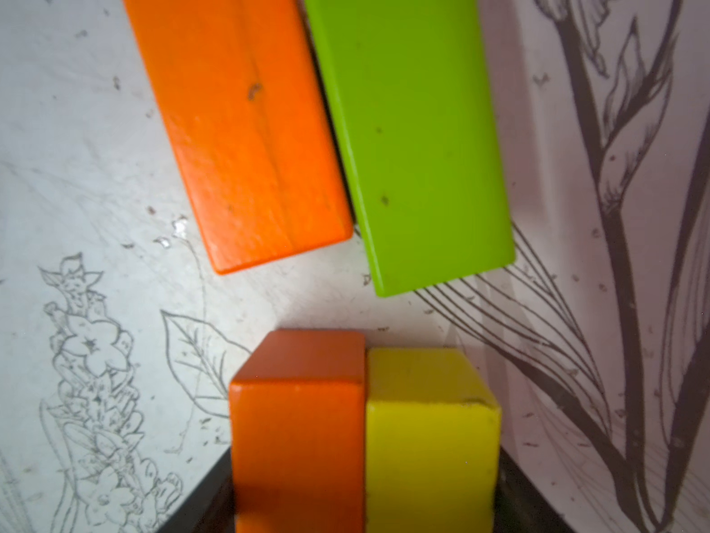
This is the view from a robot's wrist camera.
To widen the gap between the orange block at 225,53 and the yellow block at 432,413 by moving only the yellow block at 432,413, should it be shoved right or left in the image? Right
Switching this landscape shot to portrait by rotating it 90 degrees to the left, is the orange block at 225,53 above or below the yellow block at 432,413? Below
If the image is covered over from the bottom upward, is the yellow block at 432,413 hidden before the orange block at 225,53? Yes
